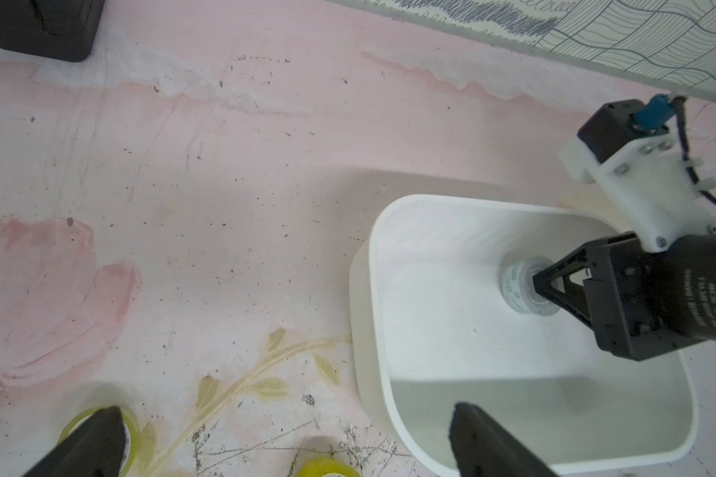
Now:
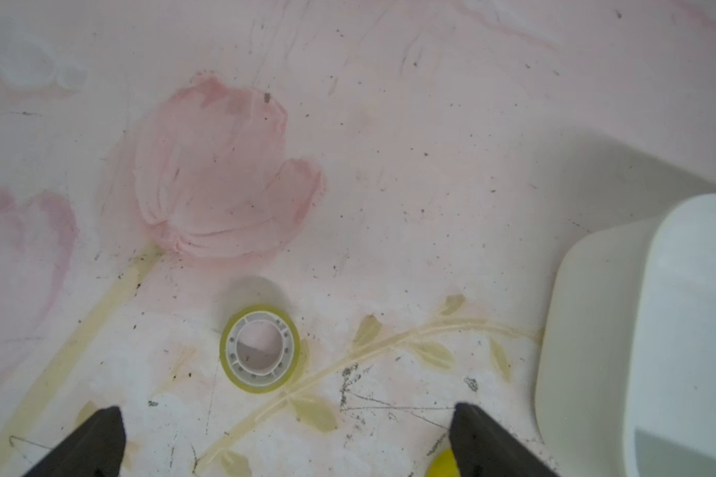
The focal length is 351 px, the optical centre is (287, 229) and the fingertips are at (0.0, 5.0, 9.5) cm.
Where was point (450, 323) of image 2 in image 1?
[277, 355]
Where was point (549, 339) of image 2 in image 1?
[354, 338]
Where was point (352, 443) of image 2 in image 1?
out of view
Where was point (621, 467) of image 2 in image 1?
[390, 420]
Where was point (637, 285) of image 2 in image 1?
[368, 279]
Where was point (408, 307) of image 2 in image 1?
[238, 355]
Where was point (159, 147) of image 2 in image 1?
out of view
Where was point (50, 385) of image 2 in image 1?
out of view
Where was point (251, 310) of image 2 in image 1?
[84, 416]
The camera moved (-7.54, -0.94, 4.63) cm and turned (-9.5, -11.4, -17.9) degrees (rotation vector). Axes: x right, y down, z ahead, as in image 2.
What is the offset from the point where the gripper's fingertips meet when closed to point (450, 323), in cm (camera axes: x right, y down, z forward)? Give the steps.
Same point in image 1: (277, 355)
Lens distortion: small
Without the rotation = (277, 355) rotated by (9.5, 11.4, 17.9) degrees = (317, 295)
Disparity in x = 317 − 450 = -133 px
Pixels from centre = 317 − 287 = 30 px
Depth = (focal length × move right − pixels from centre × move ahead) ÷ disparity = (351 × (-7.54) − 30 × 4.63) ÷ (-133) = (-2646.54 − 138.9) ÷ (-133) = -2785.44 ÷ (-133) = 20.9 cm
Right of the camera ≈ 9.7 cm
Down from the camera ≈ 5.3 cm
From the fingertips = (right, down, depth) − fingertips = (9.7, 5.3, 20.9) − (0.0, 5.0, 9.5) = (9.7, 0.3, 11.4) cm
Between the fingers? no
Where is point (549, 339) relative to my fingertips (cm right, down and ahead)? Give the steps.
Same point in image 1: (354, 338)
Lens distortion: small
Without the rotation = (354, 338) rotated by (9.5, 11.4, 17.9) degrees = (396, 307)
Disparity in x = 396 − 549 = -153 px
Pixels from centre = 396 − 287 = 109 px
Depth = (focal length × move right − pixels from centre × move ahead) ÷ disparity = (351 × (-7.54) − 109 × 4.63) ÷ (-153) = (-2646.54 − 504.67) ÷ (-153) = -3151.21 ÷ (-153) = 20.6 cm
Right of the camera ≈ 15.4 cm
Down from the camera ≈ 6.1 cm
From the fingertips = (right, down, depth) − fingertips = (15.4, 6.1, 20.6) − (0.0, 5.0, 9.5) = (15.4, 1.1, 11.1) cm
Between the fingers? no
